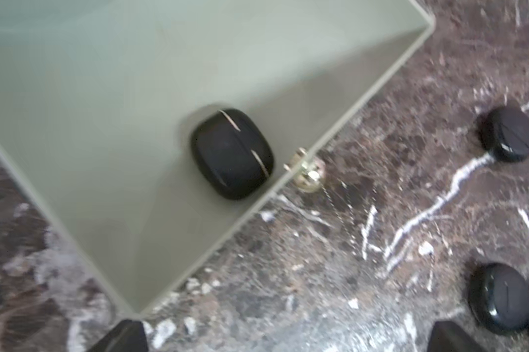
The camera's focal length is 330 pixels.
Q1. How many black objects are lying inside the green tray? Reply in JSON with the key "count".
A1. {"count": 1}

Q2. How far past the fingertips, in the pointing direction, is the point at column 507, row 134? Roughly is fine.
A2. about 20 centimetres

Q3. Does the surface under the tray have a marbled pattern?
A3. Yes, it does.

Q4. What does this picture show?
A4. A pale green tray on a dark marbled surface holds a smooth black object with a thin light line, with a small shiny gold-coloured item by the tray's edge and more black rounded objects off to the right.

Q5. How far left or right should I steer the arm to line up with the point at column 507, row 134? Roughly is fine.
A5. 19 centimetres right

